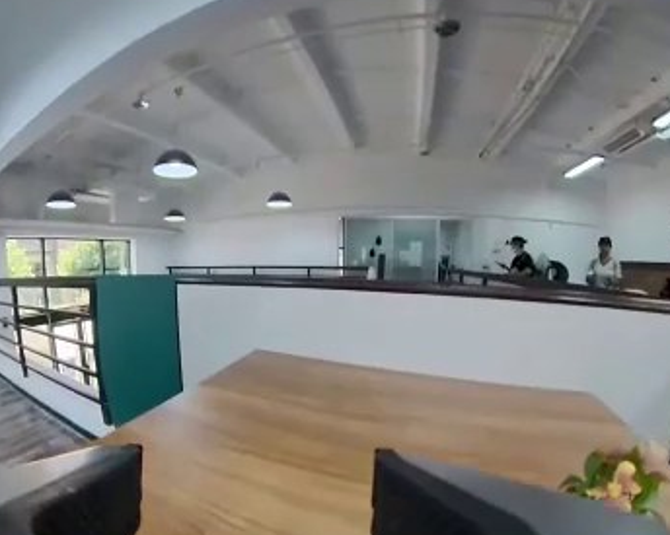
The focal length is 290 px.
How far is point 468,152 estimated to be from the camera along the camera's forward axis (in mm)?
5998

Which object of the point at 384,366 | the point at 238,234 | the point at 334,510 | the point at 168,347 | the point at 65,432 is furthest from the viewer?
the point at 238,234

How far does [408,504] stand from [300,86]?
199.90 inches

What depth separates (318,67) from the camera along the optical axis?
12.308ft

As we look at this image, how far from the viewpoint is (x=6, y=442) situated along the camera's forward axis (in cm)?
87.7

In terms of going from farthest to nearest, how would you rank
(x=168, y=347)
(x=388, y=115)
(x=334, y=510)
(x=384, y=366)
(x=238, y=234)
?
(x=238, y=234) > (x=388, y=115) > (x=168, y=347) > (x=384, y=366) > (x=334, y=510)

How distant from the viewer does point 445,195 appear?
20.265 feet

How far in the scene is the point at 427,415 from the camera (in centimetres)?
56.0

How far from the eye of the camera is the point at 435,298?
0.792 metres

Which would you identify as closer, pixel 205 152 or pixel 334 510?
pixel 334 510

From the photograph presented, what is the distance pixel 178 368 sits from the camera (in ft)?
3.443

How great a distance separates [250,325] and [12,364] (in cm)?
298.6

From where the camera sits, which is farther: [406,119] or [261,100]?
[406,119]

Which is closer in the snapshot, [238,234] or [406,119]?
[406,119]

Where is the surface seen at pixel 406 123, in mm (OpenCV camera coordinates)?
(1402, -2715, 5507)

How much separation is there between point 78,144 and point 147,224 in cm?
222.0

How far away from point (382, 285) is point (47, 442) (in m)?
2.075

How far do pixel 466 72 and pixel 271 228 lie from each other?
473.9 centimetres

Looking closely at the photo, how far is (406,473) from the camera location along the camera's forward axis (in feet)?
0.219

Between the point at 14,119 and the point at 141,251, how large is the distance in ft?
15.025

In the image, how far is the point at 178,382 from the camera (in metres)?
1.050

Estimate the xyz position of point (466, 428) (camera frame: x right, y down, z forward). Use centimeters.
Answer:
(26.3, 29.6, 50.9)

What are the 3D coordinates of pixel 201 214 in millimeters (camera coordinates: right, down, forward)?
(-3207, -1370, 6719)
